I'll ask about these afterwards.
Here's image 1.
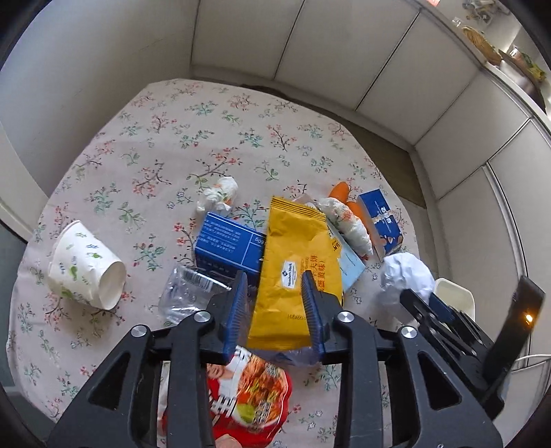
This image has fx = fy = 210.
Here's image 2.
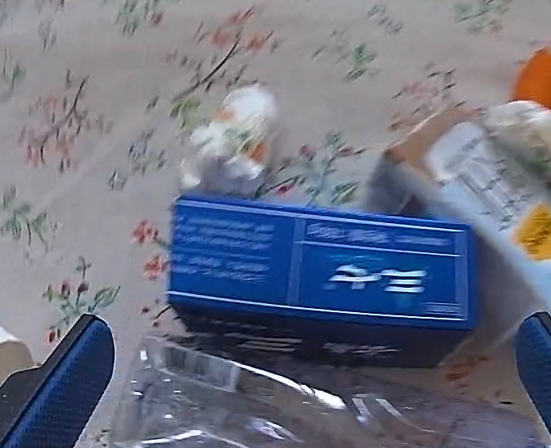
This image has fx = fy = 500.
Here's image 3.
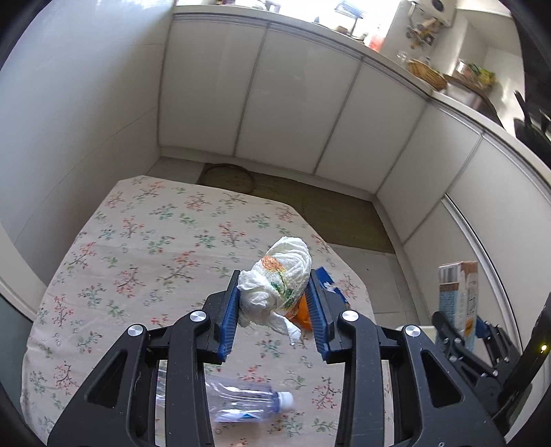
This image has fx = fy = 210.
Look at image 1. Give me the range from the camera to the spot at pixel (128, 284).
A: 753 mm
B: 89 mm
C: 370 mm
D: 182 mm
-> D
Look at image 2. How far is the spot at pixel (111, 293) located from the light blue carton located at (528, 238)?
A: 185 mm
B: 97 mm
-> A
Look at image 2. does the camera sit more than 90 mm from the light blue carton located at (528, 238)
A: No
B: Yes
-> B
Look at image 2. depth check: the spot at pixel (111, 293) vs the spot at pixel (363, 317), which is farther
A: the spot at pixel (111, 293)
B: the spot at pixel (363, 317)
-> A
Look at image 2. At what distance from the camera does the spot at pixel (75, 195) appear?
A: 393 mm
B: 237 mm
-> B
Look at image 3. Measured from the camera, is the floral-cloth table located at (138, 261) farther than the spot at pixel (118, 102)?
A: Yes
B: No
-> B
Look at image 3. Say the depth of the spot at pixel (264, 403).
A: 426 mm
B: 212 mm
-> B
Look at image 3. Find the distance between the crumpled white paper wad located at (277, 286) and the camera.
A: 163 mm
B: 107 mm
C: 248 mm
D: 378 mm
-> B
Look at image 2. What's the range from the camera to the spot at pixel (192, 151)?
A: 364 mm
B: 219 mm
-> B
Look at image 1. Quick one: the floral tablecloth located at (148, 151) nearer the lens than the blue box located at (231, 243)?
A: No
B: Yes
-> A
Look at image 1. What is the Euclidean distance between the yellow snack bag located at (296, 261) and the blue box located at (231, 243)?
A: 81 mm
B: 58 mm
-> B
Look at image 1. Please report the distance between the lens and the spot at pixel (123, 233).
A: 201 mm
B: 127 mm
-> A
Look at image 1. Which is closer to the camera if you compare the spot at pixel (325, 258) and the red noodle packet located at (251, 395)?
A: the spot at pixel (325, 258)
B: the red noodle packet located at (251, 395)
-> B
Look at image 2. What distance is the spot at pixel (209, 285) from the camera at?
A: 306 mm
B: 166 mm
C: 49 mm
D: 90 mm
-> B
